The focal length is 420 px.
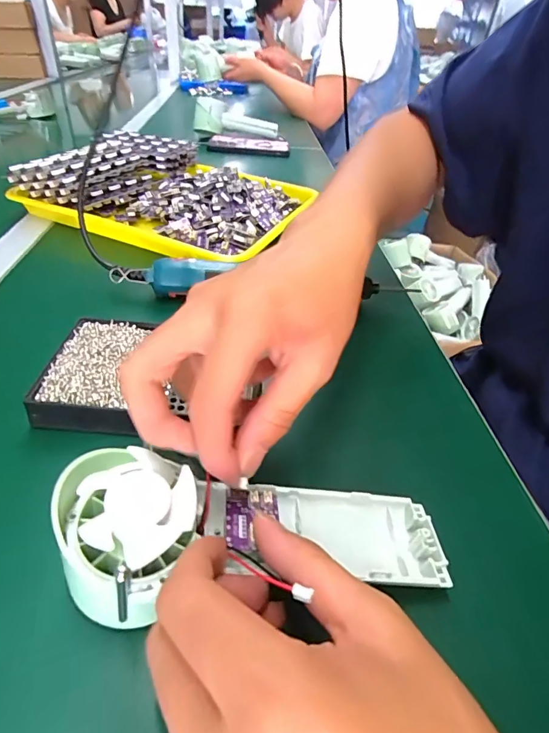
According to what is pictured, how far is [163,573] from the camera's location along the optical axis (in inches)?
6.93

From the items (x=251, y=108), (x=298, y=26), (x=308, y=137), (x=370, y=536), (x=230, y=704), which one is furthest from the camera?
(x=298, y=26)

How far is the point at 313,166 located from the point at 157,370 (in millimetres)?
815

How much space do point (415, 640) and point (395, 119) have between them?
35.7 cm

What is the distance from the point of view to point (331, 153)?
110.2 cm

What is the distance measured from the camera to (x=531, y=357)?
1.158 ft

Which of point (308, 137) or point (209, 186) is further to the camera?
point (308, 137)

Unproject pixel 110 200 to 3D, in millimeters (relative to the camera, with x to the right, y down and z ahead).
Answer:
(-207, -209, 499)

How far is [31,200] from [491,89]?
0.472 meters

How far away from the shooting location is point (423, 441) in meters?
0.303

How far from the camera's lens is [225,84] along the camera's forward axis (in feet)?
4.151

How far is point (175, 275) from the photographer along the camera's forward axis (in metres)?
0.359

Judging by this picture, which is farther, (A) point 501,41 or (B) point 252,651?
(A) point 501,41

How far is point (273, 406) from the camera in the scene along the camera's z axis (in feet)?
0.641

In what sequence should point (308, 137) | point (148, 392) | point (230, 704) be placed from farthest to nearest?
point (308, 137) > point (148, 392) > point (230, 704)

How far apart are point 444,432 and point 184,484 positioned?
0.196 metres

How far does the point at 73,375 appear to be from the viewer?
266mm

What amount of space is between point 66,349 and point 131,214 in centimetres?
27.3

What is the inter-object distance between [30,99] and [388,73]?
2.855 feet

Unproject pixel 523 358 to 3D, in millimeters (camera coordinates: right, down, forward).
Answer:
(208, -8, 360)

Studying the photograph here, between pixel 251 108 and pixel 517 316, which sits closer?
pixel 517 316

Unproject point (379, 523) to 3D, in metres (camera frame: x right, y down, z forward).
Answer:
(0.053, 0.079, 0.225)

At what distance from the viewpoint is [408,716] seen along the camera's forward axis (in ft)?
0.395
